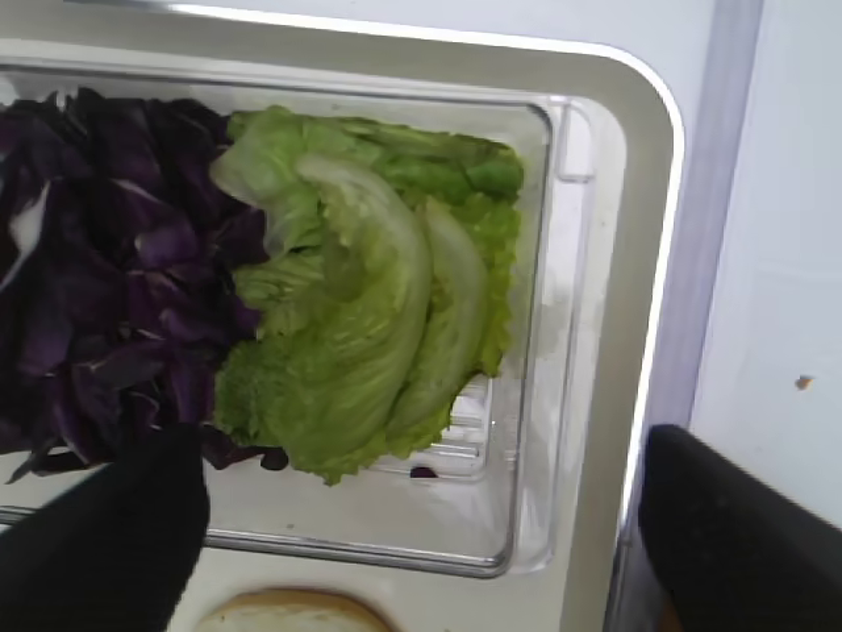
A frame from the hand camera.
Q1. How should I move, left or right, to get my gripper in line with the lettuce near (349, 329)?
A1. left

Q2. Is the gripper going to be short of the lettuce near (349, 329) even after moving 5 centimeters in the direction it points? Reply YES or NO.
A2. YES

